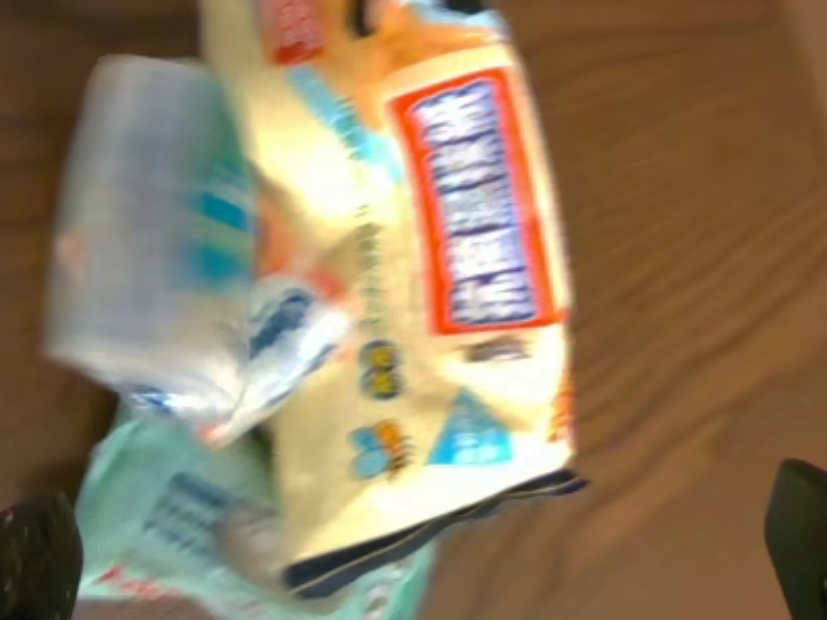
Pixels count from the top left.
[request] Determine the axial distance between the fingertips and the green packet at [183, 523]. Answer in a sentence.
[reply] The forward offset of the green packet at [183, 523] from the gripper's fingertips along the tool axis is 6.8cm.
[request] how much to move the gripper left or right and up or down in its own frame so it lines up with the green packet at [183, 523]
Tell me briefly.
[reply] Shift 6.1cm left and 6.2cm down.
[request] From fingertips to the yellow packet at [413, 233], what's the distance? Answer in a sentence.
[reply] Right now, the yellow packet at [413, 233] is 13.6cm from the gripper tips.
